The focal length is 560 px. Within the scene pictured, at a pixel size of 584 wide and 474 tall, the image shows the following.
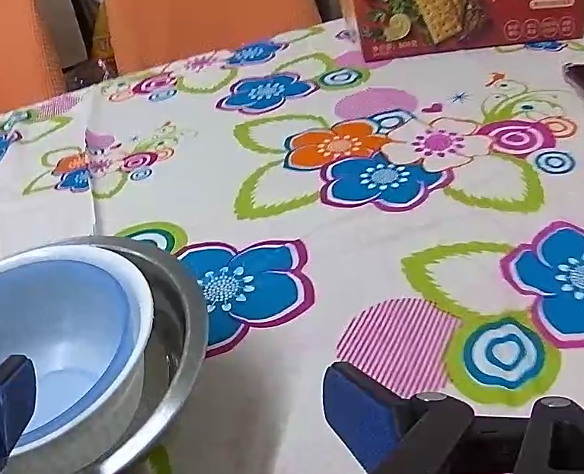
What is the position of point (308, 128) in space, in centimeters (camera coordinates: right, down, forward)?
(1.3, -7.9, 41.0)

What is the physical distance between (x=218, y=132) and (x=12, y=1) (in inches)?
27.42

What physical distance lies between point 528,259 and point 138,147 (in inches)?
11.86

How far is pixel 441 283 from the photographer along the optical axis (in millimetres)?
261

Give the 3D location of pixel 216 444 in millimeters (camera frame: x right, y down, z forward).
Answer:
(-27, 80, 207)

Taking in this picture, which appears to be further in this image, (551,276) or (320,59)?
(320,59)

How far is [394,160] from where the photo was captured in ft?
1.165

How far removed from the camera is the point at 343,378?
0.126 meters

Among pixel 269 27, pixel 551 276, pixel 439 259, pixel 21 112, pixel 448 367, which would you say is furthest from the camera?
pixel 269 27

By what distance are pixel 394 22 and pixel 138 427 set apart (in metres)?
0.428

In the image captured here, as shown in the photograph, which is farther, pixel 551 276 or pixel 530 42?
pixel 530 42

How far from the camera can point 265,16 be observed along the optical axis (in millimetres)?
978

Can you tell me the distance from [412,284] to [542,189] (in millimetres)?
109

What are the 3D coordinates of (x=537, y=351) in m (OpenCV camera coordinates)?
(0.104, 0.047, 0.219)

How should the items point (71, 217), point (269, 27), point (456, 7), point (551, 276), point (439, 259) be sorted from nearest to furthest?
point (551, 276), point (439, 259), point (71, 217), point (456, 7), point (269, 27)

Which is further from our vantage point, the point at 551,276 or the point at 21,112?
the point at 21,112

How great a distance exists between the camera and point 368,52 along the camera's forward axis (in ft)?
1.614

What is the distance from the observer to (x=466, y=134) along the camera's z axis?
0.367 metres

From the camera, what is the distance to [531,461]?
0.076 m

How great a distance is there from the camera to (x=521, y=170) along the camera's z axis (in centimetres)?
32.4

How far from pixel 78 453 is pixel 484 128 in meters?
0.325

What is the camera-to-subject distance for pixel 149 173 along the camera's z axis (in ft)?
1.288

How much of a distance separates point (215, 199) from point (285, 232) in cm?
6.2
